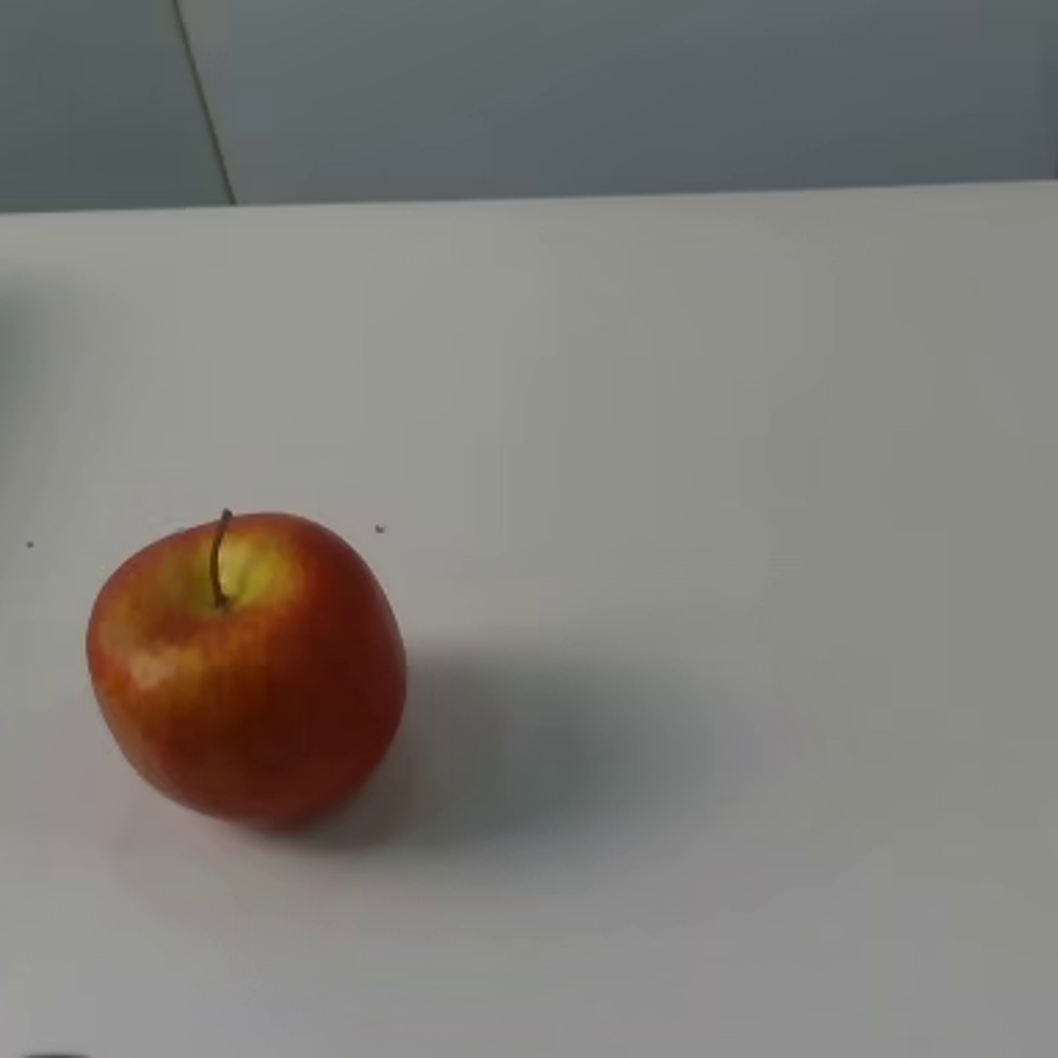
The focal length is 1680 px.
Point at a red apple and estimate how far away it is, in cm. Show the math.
Location: (249, 672)
Edge pixels: (182, 532), (324, 816)
Span in the image = sqrt((324 - 182)^2 + (816 - 532)^2) = 318 px
Physical span ≈ 8.4 cm
Distance = focal length * physical span / span in the image = 1680 * 8.4 / 318 = 44.4 cm
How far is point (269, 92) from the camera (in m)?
0.76
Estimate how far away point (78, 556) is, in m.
0.54
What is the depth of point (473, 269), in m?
0.63
